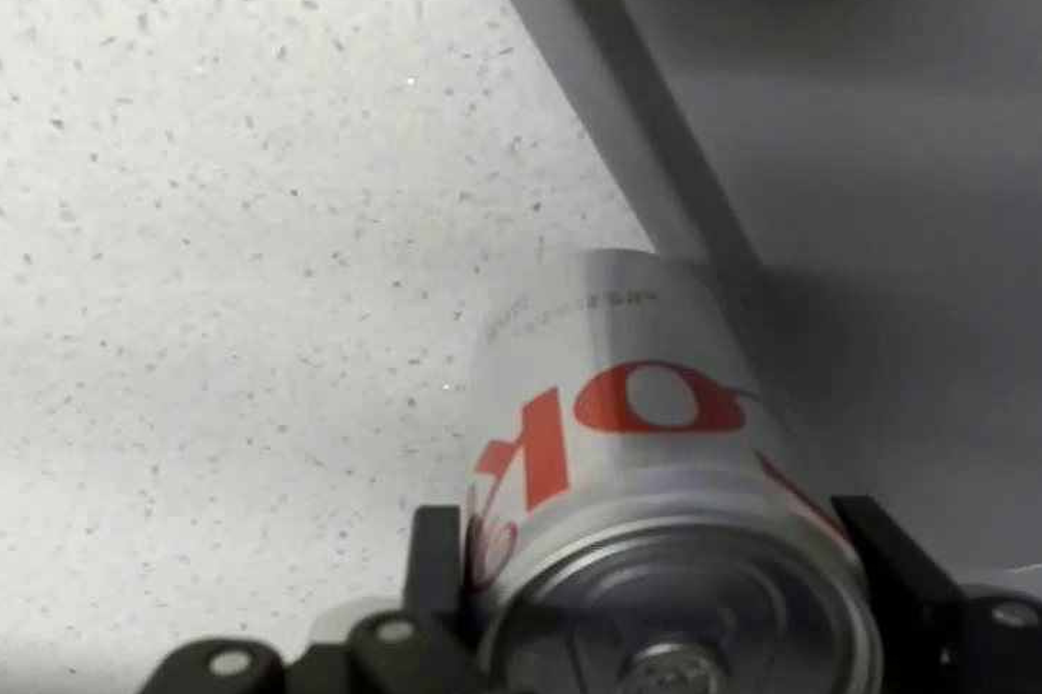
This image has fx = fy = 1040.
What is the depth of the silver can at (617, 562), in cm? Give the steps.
Real span ≈ 5.1 cm
Endpoints: (484, 635), (798, 464)
Span in pixels = √((798 - 484)² + (635 - 464)²) = 358 px
Distance from the camera = focal length · real span / span in pixels = 1040 · 5.1 / 358 = 14.8 cm
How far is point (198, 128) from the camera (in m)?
0.271
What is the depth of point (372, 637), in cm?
12.2
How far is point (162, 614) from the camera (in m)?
0.369
